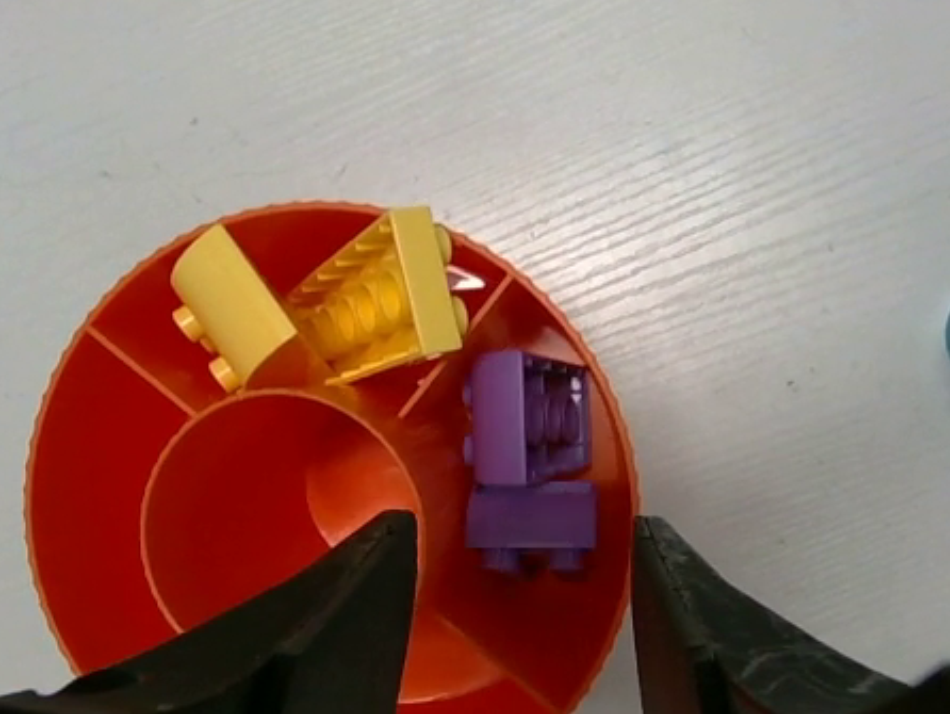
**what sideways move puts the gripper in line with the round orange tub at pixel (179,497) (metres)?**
Left: 0.076m

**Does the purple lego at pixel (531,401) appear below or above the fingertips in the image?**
Above

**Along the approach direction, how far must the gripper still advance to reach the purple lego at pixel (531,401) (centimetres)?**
5.2cm

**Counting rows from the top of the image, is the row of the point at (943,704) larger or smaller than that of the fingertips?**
Larger

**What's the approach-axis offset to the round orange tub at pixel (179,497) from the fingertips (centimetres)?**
2.3cm

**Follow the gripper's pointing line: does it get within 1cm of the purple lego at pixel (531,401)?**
No

